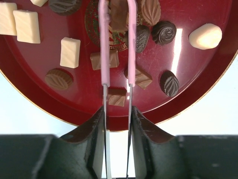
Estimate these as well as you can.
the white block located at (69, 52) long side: 3.6 centimetres
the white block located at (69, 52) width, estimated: 2.2 centimetres
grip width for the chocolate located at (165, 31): 2.9 centimetres
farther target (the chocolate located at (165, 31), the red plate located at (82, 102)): the red plate
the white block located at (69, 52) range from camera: 17.8 centimetres
